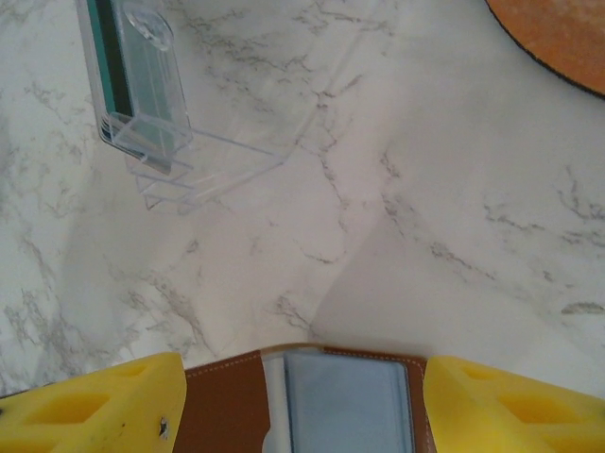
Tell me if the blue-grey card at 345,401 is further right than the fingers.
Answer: yes
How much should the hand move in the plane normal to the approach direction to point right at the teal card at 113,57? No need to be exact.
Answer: It's 0.09 meters left and 0.07 meters up in the gripper's frame.
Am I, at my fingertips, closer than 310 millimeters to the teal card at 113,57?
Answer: yes
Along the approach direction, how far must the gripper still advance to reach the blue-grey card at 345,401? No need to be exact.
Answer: 0.07 meters more.
